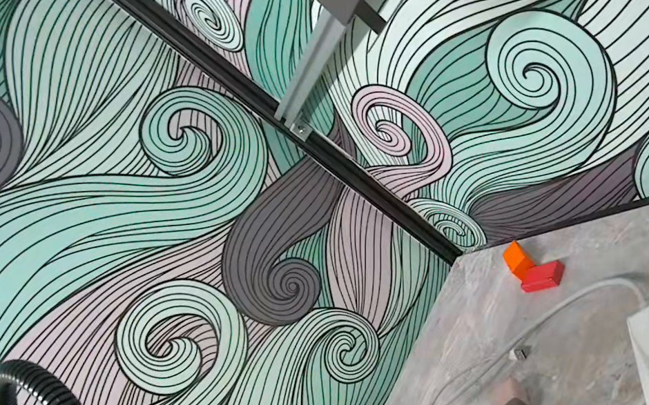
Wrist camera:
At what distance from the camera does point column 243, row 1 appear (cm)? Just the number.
73.5

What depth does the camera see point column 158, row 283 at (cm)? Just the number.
79.6

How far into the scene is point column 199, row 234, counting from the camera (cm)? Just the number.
82.8

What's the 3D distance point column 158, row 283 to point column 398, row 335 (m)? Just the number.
0.404

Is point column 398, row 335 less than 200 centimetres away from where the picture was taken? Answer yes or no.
Yes

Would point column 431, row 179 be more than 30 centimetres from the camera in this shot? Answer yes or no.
Yes

